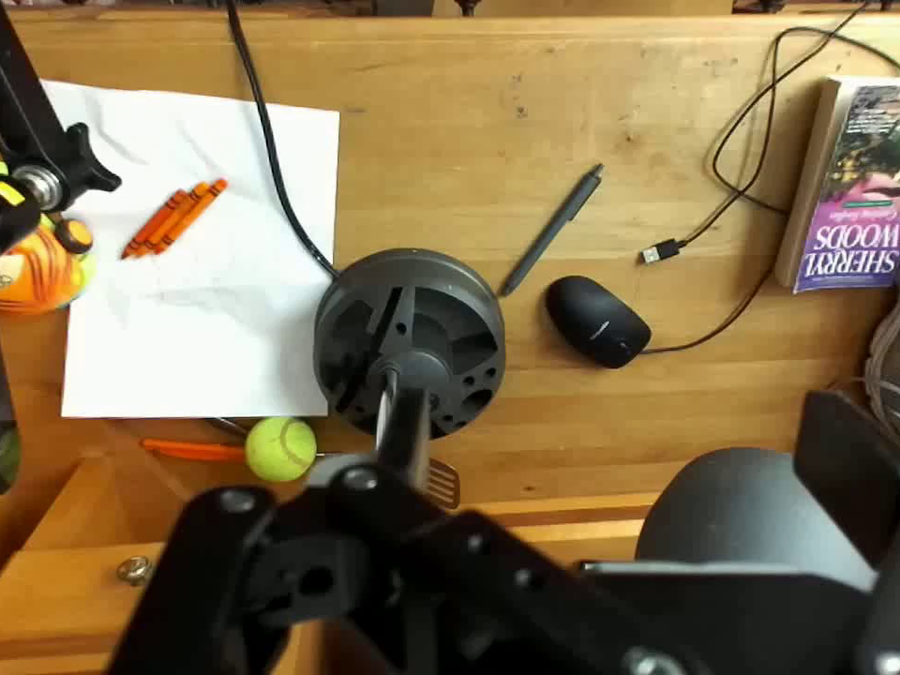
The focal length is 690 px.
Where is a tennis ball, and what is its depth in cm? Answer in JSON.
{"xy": [279, 449], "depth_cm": 61.1}
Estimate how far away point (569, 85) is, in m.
0.539
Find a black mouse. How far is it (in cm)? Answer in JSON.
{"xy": [595, 321], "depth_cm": 60.8}
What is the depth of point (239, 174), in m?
0.547
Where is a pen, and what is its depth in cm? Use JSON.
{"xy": [551, 231], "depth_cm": 58.9}
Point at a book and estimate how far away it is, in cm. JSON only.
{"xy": [874, 183], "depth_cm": 55.1}
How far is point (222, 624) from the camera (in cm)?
8.3
